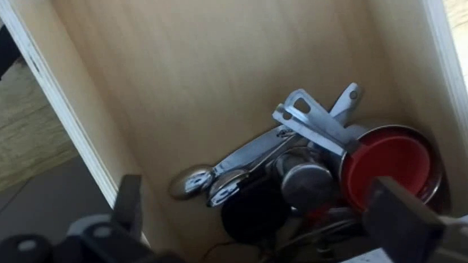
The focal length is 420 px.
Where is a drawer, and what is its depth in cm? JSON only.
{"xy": [171, 37], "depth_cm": 36.1}
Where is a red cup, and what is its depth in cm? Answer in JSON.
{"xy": [392, 158], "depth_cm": 34.9}
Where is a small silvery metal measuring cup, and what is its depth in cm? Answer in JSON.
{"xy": [308, 182], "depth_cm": 36.6}
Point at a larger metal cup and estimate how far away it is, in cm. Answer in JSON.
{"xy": [436, 181], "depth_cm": 34.8}
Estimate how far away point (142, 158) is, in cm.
39.7
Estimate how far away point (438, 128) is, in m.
0.327
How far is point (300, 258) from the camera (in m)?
0.410
